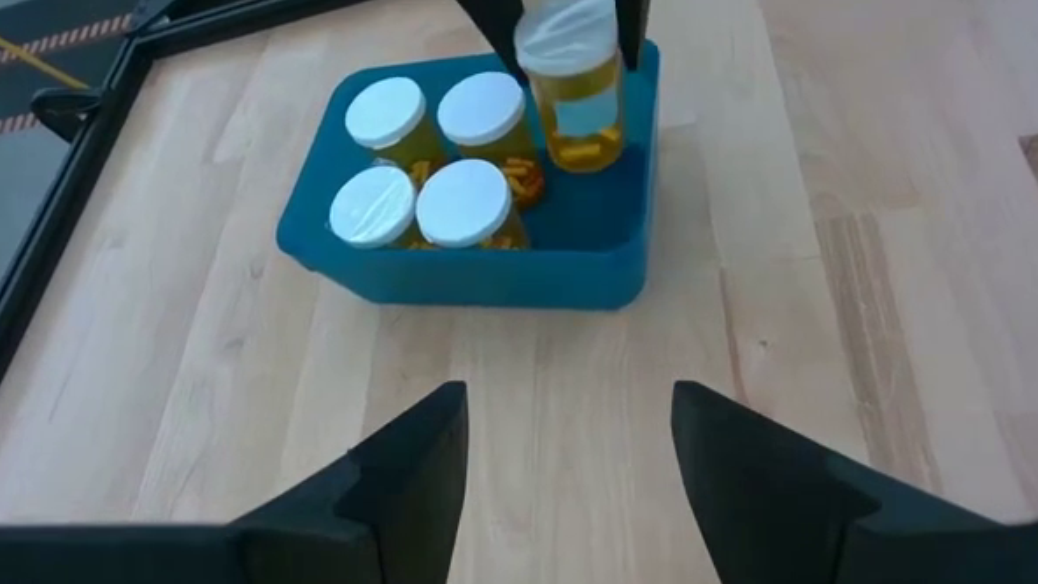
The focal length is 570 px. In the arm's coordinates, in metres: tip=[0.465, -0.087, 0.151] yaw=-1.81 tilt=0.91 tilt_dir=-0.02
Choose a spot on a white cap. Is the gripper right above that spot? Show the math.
White cap: pixel (465, 200)
Where the gripper would land: (644, 534)
Gap right in the picture ~ -0.058 m
Gap up in the picture ~ 0.133 m
Picture right, in the arm's axes = (cos(yaw), sin(yaw)) = (cos(-1.81), sin(-1.81)) = (-0.237, -0.972)
Picture up, in the arm's axes = (-sin(yaw), cos(yaw)) = (0.972, -0.237)
Move = gap right * picture right + gap up * picture up = -0.058 * (-0.237, -0.972) + 0.133 * (0.972, -0.237) = (0.143, 0.025) m
Goal = tip + move = (0.465, -0.087) + (0.143, 0.025) = (0.608, -0.062) m
Length of the move = sqrt(0.143**2 + 0.025**2) = 0.145 m
Lined up (within 0.02 m)? 0.145 >= 0.02, so no
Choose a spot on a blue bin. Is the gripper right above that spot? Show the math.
Blue bin: pixel (581, 270)
Where the gripper would land: (644, 534)
Gap right in the picture ~ -0.010 m
Gap up in the picture ~ 0.097 m
Picture right, in the arm's axes = (cos(yaw), sin(yaw)) = (cos(-1.81), sin(-1.81)) = (-0.237, -0.972)
Picture up, in the arm's axes = (-sin(yaw), cos(yaw)) = (0.972, -0.237)
Move = gap right * picture right + gap up * picture up = -0.010 * (-0.237, -0.972) + 0.097 * (0.972, -0.237) = (0.097, -0.013) m
Goal = tip + move = (0.465, -0.087) + (0.097, -0.013) = (0.562, -0.100) m
Length of the move = sqrt(0.097**2 + (-0.013)**2) = 0.098 m
Lined up (within 0.02 m)? 0.098 >= 0.02, so no
